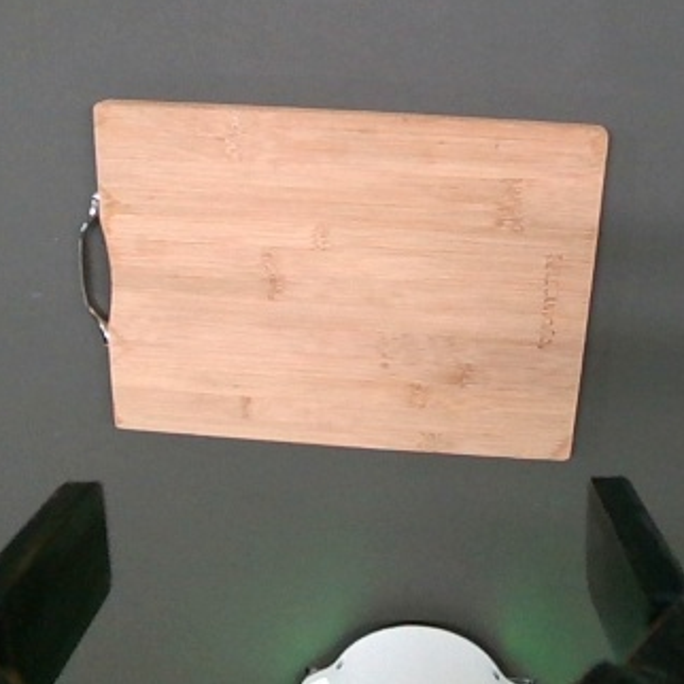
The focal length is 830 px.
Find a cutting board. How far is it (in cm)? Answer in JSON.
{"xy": [349, 279], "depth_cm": 55.7}
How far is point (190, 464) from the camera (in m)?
0.617
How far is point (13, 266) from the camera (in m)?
0.581
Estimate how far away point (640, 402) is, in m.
0.583
